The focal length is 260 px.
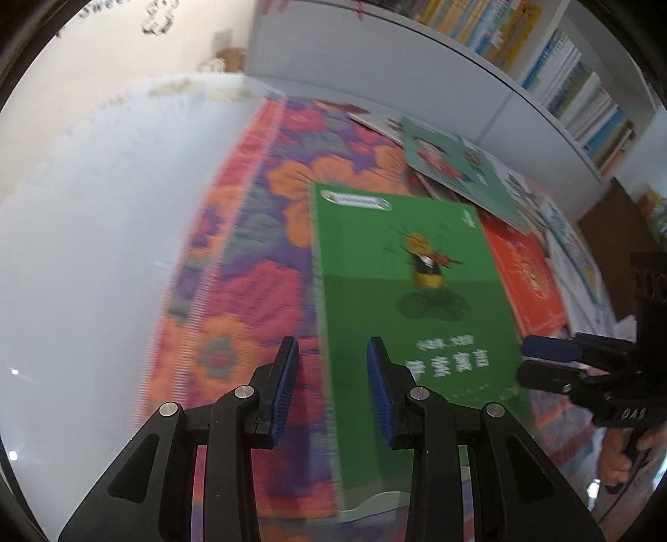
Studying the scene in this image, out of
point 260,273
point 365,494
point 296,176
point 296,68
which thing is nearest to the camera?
point 365,494

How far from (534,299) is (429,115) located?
394 millimetres

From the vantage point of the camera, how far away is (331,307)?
0.138 metres

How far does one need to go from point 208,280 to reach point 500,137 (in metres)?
0.611

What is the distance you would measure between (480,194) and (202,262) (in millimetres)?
276

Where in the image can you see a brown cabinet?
(618, 234)

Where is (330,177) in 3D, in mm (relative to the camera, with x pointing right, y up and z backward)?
(0, 86, -210)

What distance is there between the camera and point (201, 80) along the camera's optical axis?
0.318 metres

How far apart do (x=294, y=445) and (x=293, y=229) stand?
0.410 ft

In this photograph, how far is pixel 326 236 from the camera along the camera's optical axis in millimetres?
164

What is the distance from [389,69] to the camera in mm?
332

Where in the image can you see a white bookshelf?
(522, 61)

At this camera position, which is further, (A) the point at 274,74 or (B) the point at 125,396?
(A) the point at 274,74

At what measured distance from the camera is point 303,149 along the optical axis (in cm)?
22.7

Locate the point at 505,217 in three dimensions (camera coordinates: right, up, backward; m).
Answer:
(0.191, 0.066, -0.230)

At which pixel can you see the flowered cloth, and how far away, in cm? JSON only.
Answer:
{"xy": [258, 267], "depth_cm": 14.2}

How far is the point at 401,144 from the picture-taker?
10.53 inches

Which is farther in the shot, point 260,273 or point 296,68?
point 296,68

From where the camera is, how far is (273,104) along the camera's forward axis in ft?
0.917

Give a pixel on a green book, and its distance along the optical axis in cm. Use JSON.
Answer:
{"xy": [416, 299], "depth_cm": 15.2}

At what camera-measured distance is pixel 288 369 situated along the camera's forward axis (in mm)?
93
